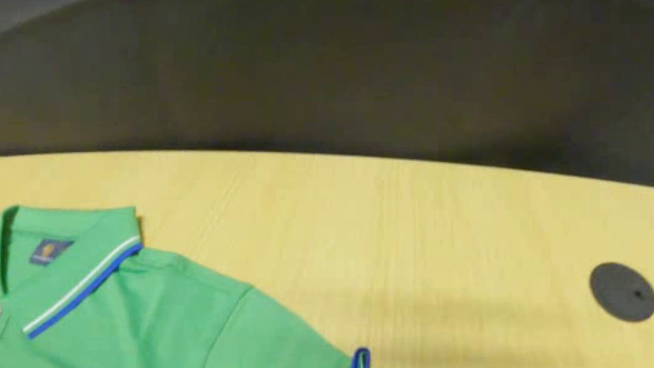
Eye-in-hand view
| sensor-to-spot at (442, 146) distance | 33.4 centimeters |
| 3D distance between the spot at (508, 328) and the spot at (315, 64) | 25.3 centimeters |
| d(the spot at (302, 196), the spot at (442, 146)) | 13.4 centimeters |
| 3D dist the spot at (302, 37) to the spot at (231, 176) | 14.1 centimeters |
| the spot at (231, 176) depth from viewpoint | 32.6 centimeters |
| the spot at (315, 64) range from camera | 30.3 centimeters |
